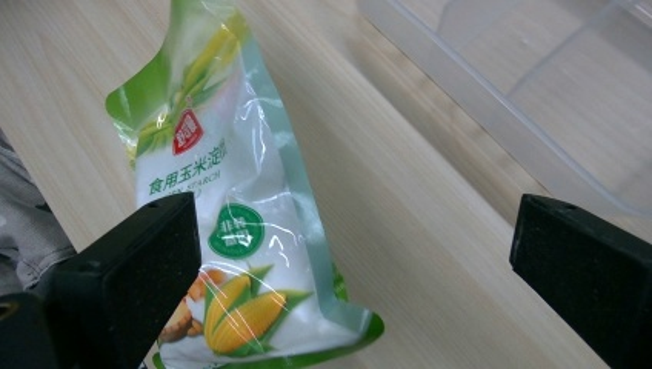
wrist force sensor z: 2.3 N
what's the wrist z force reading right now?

2.3 N

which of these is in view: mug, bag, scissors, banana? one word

bag

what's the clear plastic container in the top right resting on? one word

table

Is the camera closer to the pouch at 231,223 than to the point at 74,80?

Yes

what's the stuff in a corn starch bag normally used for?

thickening sauces and cooking

